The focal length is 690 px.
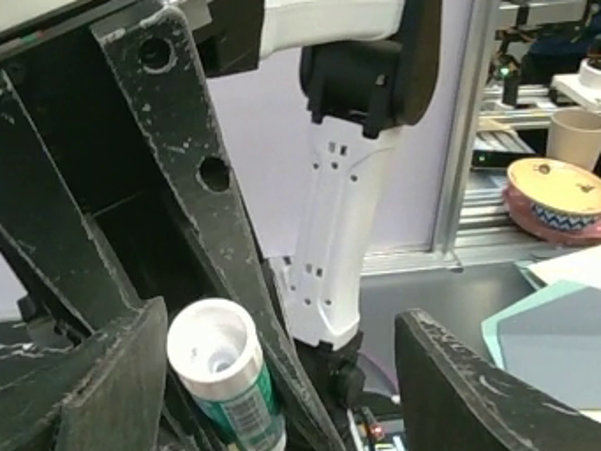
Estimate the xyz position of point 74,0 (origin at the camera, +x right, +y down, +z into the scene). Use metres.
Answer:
(-0.057, -0.057, 0.173)

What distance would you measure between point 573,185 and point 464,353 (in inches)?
38.45

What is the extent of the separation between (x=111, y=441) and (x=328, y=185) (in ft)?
1.48

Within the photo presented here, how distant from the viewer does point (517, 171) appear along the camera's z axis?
103.2 centimetres

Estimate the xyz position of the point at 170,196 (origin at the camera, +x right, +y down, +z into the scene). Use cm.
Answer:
(-3.6, -0.8, 19.0)

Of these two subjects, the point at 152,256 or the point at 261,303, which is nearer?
the point at 261,303

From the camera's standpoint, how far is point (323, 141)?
0.54 m

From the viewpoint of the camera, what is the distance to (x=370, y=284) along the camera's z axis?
0.92m

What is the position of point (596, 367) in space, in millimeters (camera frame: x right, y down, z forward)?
(328, 158, 759)

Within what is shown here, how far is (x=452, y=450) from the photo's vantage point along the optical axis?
0.305 feet

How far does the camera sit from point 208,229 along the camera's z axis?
175mm

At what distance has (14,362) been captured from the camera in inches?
30.36

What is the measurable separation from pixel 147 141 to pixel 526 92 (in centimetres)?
144.7

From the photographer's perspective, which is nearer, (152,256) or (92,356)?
(92,356)

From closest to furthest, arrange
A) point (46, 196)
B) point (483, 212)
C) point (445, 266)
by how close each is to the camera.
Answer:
point (46, 196), point (445, 266), point (483, 212)

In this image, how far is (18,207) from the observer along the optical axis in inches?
6.32

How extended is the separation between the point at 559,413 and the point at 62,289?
119mm

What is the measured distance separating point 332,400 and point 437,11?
33.6 cm

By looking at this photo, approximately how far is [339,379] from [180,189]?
1.486ft

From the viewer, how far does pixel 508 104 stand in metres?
1.41

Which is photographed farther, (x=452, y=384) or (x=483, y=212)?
(x=483, y=212)

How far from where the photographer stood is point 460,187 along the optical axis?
3.061 ft

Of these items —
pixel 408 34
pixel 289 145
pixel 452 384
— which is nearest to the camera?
pixel 452 384
